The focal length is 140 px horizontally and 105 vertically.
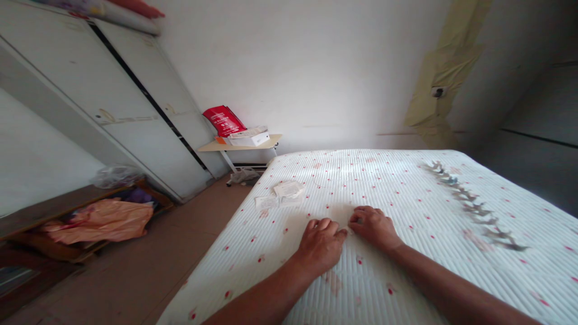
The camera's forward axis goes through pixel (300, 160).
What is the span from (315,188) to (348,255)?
0.250 m

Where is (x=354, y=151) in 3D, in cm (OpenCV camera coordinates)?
(27.7, -6.1, 72.5)

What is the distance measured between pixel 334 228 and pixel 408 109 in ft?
4.222

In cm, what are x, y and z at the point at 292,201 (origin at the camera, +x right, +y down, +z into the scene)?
(-2.4, 17.6, 46.3)

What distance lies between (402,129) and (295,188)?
121.1cm

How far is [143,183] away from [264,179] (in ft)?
4.429

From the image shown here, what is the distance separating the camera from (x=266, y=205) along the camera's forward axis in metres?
0.456

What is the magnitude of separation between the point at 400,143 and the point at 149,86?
2180 millimetres

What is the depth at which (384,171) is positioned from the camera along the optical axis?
1.800ft

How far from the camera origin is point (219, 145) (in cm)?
155.1

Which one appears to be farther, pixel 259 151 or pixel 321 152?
pixel 259 151

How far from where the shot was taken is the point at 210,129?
5.372 feet

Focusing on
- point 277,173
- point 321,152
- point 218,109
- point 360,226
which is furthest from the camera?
point 218,109

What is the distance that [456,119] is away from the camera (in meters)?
1.070

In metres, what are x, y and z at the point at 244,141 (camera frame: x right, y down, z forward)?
(-0.477, -0.221, 1.223)

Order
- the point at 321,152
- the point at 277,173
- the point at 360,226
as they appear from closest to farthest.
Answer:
the point at 360,226, the point at 277,173, the point at 321,152

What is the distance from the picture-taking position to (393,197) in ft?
1.395

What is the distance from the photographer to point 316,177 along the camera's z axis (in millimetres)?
569

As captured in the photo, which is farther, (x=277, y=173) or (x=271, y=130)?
(x=271, y=130)

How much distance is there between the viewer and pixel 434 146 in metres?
1.226

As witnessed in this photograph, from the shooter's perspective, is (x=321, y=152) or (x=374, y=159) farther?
(x=321, y=152)

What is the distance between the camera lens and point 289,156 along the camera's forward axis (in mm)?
766

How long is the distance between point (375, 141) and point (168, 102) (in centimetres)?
189.9
